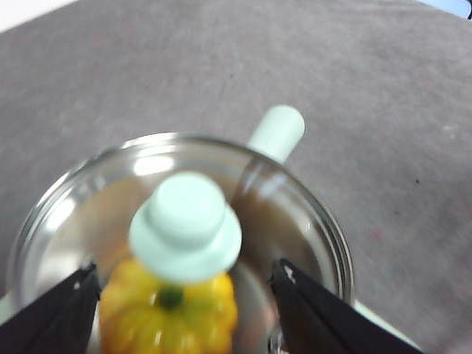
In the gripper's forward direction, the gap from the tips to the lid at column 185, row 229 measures four centimetres.
